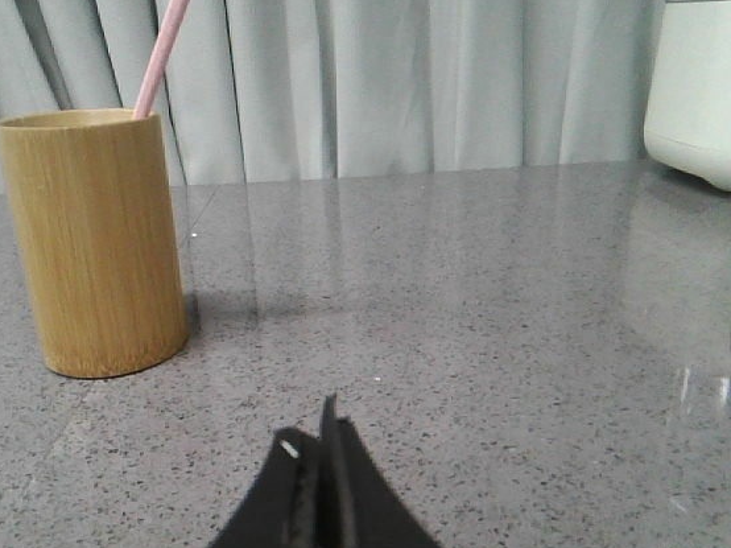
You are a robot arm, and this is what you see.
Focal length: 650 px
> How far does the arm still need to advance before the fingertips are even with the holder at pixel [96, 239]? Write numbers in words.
Eight inches
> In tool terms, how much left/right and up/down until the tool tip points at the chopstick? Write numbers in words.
Left by three inches and up by three inches
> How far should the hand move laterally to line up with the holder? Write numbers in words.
Left by four inches
